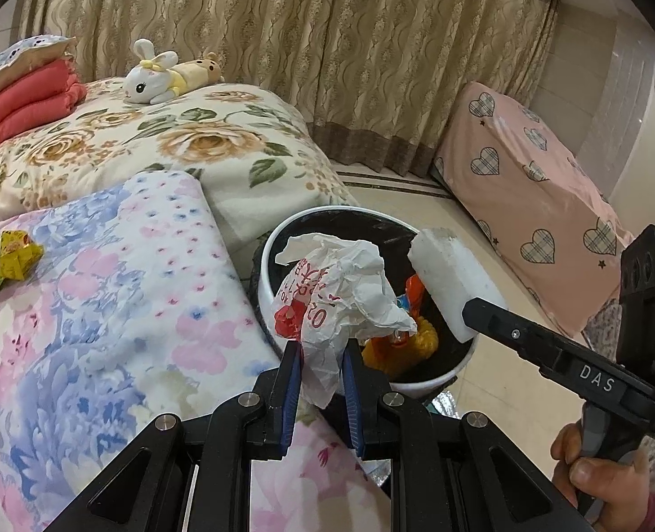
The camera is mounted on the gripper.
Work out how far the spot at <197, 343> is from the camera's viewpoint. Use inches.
~7 inches.

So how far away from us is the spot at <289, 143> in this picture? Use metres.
~0.47 metres.

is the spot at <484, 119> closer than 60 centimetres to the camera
No.

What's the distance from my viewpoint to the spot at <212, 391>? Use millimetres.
~161 millimetres.

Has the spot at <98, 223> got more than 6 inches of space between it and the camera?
Yes.

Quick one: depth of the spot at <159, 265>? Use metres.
~0.22 metres.

